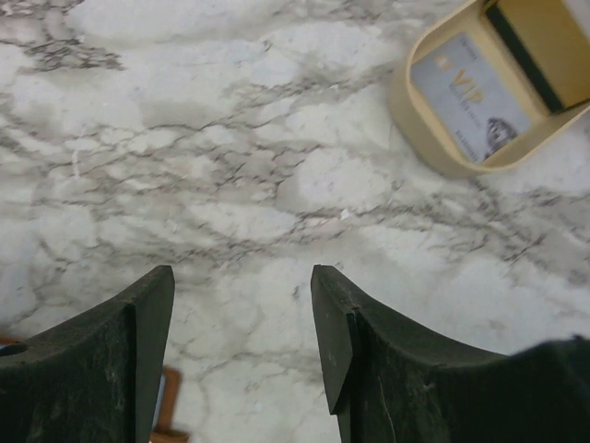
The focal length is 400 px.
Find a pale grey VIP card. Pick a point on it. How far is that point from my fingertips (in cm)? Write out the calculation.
Where the fingertips would meet: at (243, 273), depth ≈ 14.9 cm
Pale grey VIP card: at (469, 97), depth ≈ 28.5 cm
Forward = object depth − fingertip depth = 28.5 − 14.9 = 13.6 cm
Right of the fingertips ≈ 15.6 cm
Down from the fingertips ≈ -11.0 cm
Total distance = √(forward² + right² + down²) = √(13.6² + 15.6² + (-11.0)²) = 23.4 cm
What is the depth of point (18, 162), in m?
0.28
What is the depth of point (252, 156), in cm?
28.4
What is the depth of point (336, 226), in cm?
28.6
